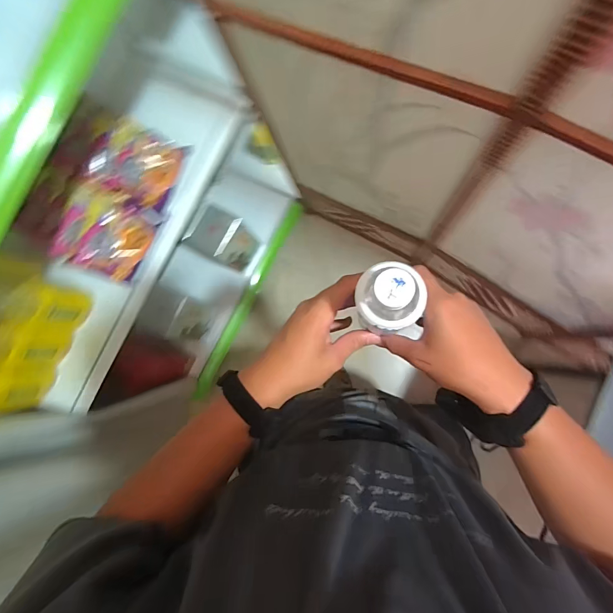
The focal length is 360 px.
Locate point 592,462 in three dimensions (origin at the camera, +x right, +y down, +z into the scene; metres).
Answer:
(0.256, 0.140, 0.321)

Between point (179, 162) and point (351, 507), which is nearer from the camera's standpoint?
point (351, 507)

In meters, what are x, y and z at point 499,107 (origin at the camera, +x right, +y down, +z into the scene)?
(0.250, -0.258, 0.467)

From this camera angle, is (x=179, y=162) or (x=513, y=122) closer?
(x=513, y=122)

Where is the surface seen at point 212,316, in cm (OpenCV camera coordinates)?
(-38.8, 4.2, 148.5)

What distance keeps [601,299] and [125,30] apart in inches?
47.17

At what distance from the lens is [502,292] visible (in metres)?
1.163

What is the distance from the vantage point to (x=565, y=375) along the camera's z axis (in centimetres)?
126.6

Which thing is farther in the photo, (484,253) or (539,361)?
(539,361)

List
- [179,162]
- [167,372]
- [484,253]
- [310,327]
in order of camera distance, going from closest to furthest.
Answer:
[310,327] < [179,162] < [484,253] < [167,372]

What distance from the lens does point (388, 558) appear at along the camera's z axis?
25.1 cm

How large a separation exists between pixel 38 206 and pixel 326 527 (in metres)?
0.838

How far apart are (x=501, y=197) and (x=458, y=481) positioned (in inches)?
22.47

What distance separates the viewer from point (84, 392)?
2.810 ft

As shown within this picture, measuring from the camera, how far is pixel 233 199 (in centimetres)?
165.9

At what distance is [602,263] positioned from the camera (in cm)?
68.0

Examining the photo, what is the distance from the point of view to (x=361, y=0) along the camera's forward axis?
0.417 m

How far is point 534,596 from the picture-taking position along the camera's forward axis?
22.8 centimetres

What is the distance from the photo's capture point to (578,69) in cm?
37.4

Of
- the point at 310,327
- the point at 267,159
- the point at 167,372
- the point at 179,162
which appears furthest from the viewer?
the point at 267,159

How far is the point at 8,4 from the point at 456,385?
779mm

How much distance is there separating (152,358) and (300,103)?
0.949m

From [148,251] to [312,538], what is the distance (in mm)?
754
